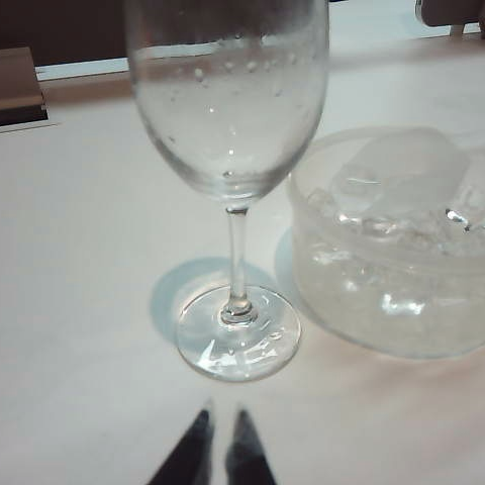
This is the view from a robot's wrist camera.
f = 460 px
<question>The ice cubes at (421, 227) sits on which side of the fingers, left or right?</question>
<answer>right</answer>
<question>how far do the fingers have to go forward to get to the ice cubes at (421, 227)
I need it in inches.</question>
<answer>about 8.6 inches</answer>
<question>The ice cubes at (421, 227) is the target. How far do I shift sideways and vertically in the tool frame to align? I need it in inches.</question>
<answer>right 4.4 inches, down 2.5 inches</answer>
